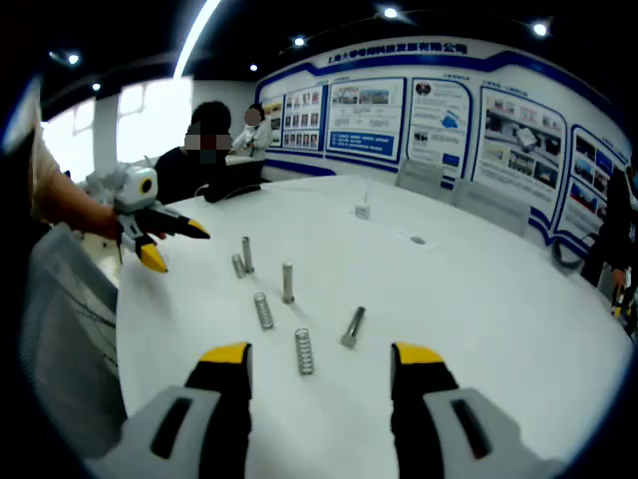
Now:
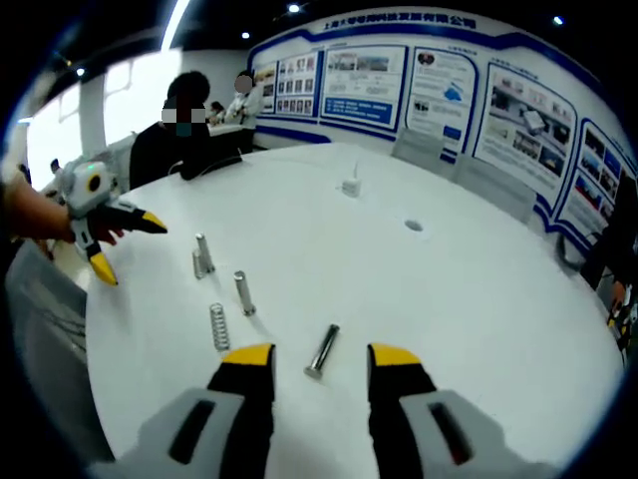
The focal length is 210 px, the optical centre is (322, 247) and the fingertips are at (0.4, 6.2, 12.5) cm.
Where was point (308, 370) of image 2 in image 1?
[343, 338]
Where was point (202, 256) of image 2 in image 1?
[244, 259]
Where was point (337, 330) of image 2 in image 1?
[363, 312]
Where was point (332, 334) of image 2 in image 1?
[360, 314]
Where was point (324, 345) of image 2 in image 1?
[356, 319]
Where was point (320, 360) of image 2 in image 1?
[355, 329]
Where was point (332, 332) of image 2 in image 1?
[360, 312]
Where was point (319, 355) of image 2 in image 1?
[354, 325]
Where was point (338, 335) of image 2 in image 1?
[364, 317]
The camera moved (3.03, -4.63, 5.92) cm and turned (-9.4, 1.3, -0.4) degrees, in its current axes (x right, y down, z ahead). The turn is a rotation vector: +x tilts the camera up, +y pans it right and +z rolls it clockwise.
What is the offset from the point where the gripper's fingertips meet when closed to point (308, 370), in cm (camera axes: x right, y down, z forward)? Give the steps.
Same point in image 1: (343, 338)
Lens distortion: too large to triangulate
Depth by eye ≈ 16.4 cm
Right of the camera ≈ -1.2 cm
Down from the camera ≈ 11.0 cm
From the fingertips = (right, down, depth) - fingertips = (-1.2, 11.0, 16.4) - (0.4, 6.2, 12.5) = (-1.6, 4.8, 3.9) cm
Would closing now pinch that exact spot? no
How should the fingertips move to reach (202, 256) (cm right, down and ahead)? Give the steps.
Same point in image 1: (244, 259)
Lens distortion: too large to triangulate
Depth by eye ≈ 24.0 cm
Right of the camera ≈ -15.4 cm
Down from the camera ≈ 1.3 cm
From the fingertips = (right, down, depth) - fingertips = (-15.4, 1.3, 24.0) - (0.4, 6.2, 12.5) = (-15.8, -4.9, 11.5) cm
Would closing now pinch that exact spot? no
